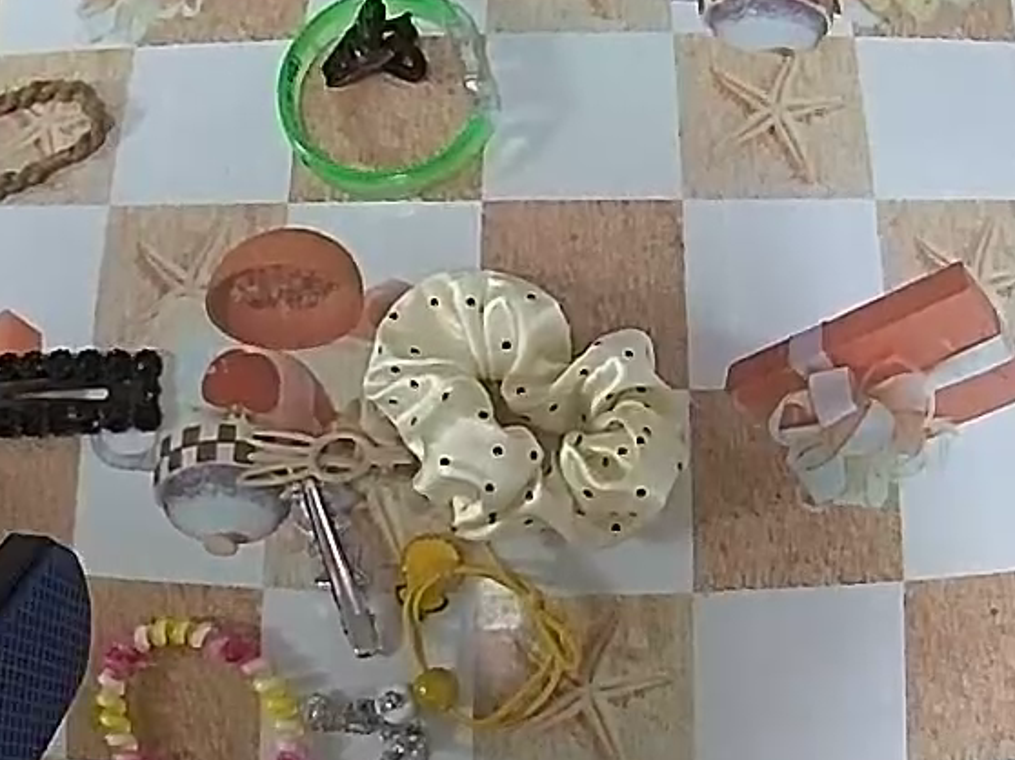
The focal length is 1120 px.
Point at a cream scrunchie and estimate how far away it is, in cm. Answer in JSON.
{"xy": [479, 370], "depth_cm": 33.5}
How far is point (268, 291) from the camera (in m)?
0.361
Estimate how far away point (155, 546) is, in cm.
33.1
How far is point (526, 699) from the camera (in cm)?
31.5
